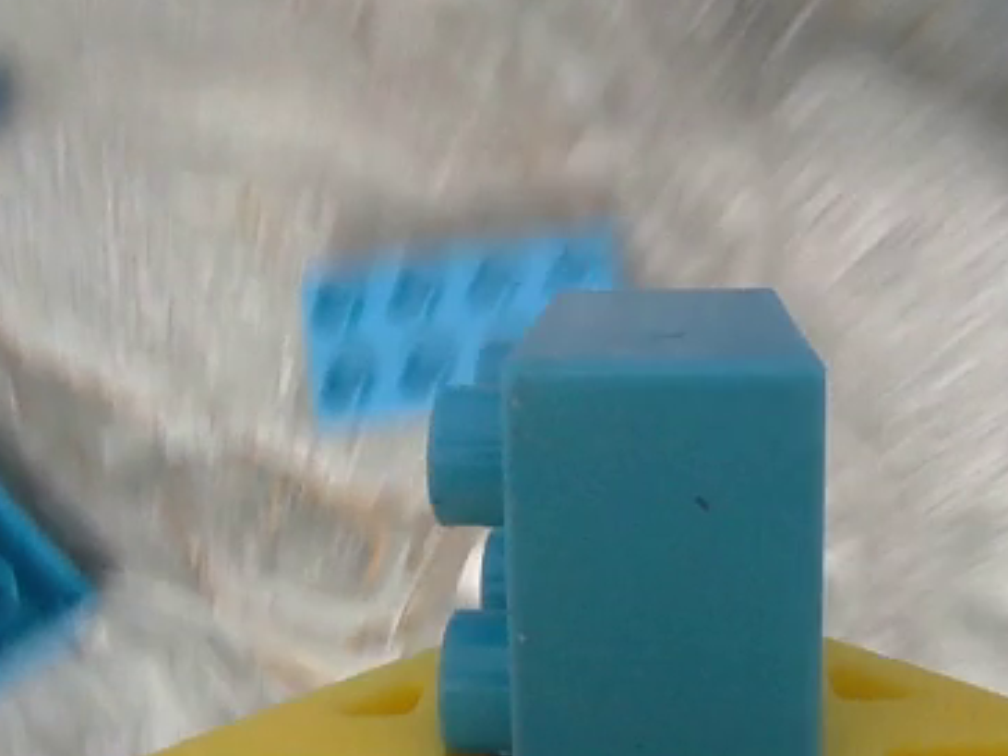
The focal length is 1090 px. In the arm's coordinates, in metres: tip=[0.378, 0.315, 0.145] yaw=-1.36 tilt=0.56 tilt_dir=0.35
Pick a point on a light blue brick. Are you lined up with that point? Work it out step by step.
Light blue brick: pixel (660, 563)
Going straight down, the gripper lands at: (628, 692)
Error right in the picture ≈ 0.004 m
Error up in the picture ≈ 0.015 m
Picture right, in the arm's axes = (cos(yaw), sin(yaw)) = (cos(-1.36), sin(-1.36)) = (0.209, -0.978)
Picture up, in the arm's axes = (-sin(yaw), cos(yaw)) = (0.978, 0.209)
Move = error right * picture right + error up * picture up = 0.004 * (0.209, -0.978) + 0.015 * (0.978, 0.209) = (0.016, -0.001) m
New position = tip + move = (0.378, 0.315) + (0.016, -0.001) = (0.394, 0.314) m
Distance to move = sqrt(0.016^2 + (-0.001)^2) = 0.016 m
Lined up (within 0.02 m)? 0.016 < 0.02, so yes
